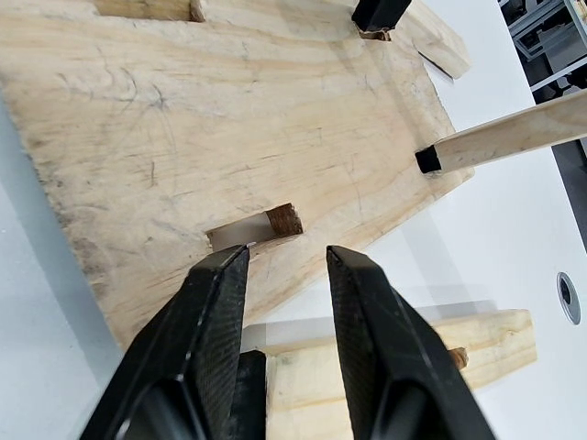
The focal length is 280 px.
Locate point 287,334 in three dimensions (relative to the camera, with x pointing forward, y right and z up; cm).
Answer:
(12.0, -0.1, -4.1)

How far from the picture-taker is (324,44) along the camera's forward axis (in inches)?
6.23

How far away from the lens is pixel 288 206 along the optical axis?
122 millimetres

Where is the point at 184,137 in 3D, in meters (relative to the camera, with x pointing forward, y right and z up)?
(0.106, -0.040, 0.038)

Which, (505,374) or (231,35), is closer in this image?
(231,35)

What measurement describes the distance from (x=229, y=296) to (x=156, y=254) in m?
0.035

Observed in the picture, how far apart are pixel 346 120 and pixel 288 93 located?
1.41 inches

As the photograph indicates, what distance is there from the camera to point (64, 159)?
0.086 m

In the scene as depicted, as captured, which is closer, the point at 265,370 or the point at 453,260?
the point at 265,370

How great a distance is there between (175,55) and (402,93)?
5.64 inches

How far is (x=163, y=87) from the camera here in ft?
0.352

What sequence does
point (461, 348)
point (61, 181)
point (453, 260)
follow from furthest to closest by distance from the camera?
point (453, 260) → point (461, 348) → point (61, 181)

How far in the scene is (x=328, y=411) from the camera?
107mm

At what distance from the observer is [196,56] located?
0.386 ft

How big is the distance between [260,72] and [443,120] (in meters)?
0.151

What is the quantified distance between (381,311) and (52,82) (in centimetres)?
12.0

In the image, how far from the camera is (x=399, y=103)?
18.1cm

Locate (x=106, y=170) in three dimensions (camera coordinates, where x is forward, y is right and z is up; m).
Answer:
(0.091, -0.059, 0.022)

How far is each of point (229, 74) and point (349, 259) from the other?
0.101 m

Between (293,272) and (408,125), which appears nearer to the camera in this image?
(293,272)

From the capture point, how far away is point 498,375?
16.9 centimetres

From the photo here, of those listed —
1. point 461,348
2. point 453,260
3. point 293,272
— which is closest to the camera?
point 293,272

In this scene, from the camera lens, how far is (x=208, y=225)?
0.103 metres
